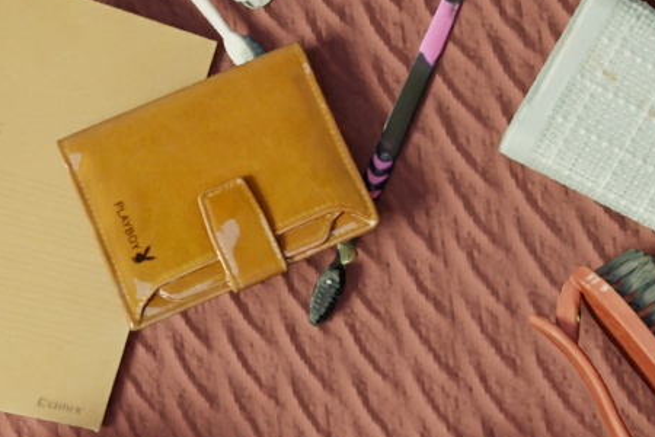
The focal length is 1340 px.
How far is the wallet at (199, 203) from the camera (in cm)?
64.9
